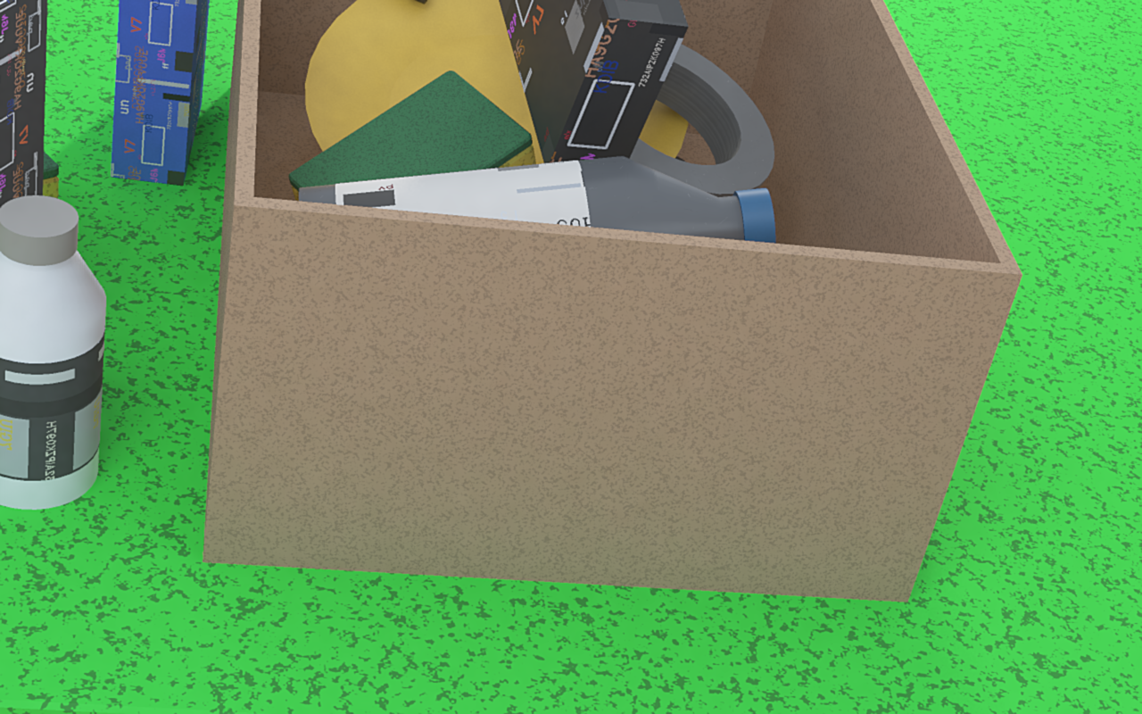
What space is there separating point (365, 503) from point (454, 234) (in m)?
0.131

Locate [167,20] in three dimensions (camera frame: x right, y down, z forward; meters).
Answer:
(-0.197, -0.164, 1.008)

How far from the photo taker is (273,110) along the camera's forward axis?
3.731 feet

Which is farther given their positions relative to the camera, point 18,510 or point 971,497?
point 971,497

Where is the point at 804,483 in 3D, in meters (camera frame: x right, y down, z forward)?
(0.095, 0.052, 0.843)

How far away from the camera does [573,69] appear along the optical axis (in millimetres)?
882

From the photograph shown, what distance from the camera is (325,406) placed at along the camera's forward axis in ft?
2.608

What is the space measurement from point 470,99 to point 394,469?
22.6 cm

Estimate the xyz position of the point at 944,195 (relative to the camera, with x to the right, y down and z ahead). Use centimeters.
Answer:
(15.6, -6.7, 86.4)

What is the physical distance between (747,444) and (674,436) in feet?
0.100

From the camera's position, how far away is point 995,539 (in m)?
0.936

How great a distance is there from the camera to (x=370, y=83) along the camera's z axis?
1041 millimetres

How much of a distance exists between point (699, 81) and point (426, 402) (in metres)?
0.287

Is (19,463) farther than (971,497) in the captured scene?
No

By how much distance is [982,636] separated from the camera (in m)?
0.879

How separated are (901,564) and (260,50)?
1.579 feet

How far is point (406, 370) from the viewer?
78.9 cm

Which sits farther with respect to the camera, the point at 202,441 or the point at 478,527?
the point at 202,441

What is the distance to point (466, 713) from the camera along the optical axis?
79.0 cm

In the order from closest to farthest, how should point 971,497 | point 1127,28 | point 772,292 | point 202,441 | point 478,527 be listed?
point 772,292 < point 478,527 < point 202,441 < point 971,497 < point 1127,28

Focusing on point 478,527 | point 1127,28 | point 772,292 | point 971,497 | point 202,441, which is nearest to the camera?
point 772,292

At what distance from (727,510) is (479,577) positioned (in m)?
0.106

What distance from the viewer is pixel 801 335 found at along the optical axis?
2.621 feet
